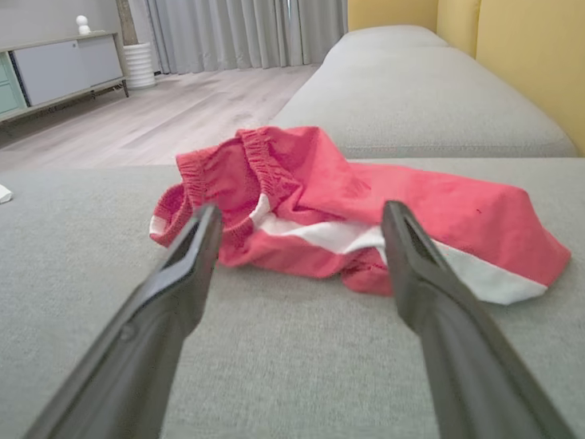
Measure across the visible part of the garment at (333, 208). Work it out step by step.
Actual span ≈ 27.4 cm
Edges: (182, 179), (569, 254)
Apparent span = √((569 - 182)² + (254 - 179)²) = 394 px
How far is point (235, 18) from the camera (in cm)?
377.1
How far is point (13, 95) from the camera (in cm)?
216.1
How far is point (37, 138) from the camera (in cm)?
223.1
